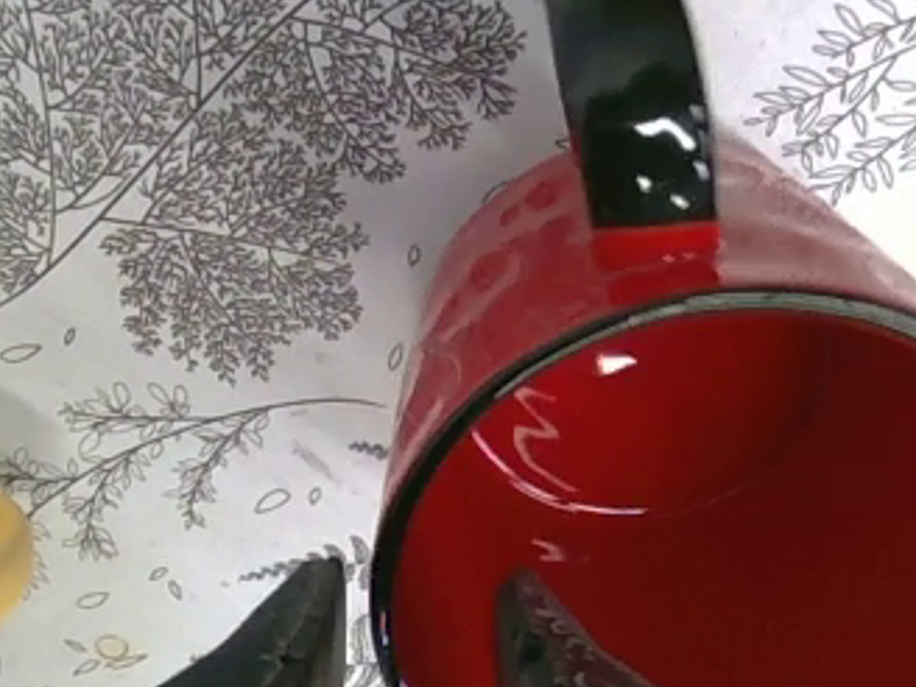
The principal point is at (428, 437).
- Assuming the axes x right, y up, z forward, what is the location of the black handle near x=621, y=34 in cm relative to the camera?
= (2.0, 4.3, 11.5)
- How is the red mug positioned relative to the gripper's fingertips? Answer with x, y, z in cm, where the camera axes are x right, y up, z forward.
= (5.0, 2.5, 5.1)
